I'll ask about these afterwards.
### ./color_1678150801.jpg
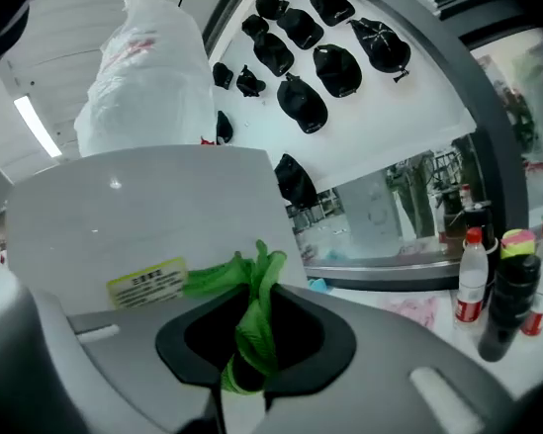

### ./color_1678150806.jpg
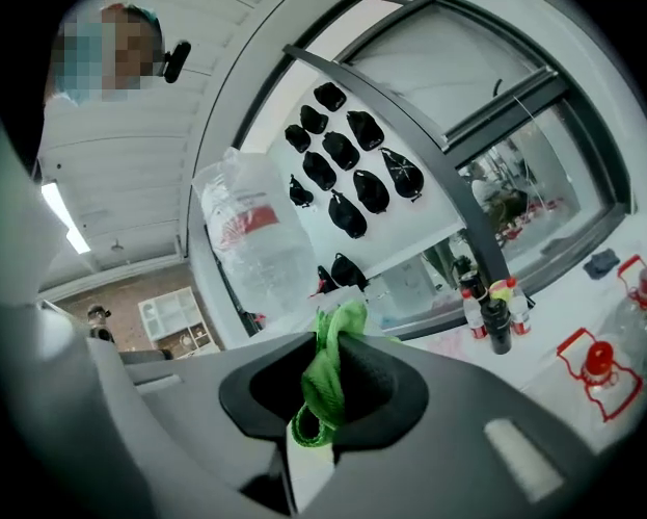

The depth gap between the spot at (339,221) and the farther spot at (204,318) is 160.2 cm.
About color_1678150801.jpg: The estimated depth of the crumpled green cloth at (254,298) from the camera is 9.8 cm.
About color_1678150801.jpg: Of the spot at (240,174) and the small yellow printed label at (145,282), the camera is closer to the small yellow printed label at (145,282).
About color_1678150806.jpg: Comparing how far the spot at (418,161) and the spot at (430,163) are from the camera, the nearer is the spot at (430,163).
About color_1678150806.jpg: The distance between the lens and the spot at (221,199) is 34.4 cm.
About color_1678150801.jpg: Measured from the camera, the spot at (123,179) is 7.7 cm away.
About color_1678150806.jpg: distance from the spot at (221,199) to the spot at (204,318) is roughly 307.1 cm
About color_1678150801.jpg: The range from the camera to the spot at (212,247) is 11.5 cm.
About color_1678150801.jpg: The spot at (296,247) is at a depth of 18.2 cm.
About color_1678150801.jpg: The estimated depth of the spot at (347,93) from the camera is 37.4 cm.
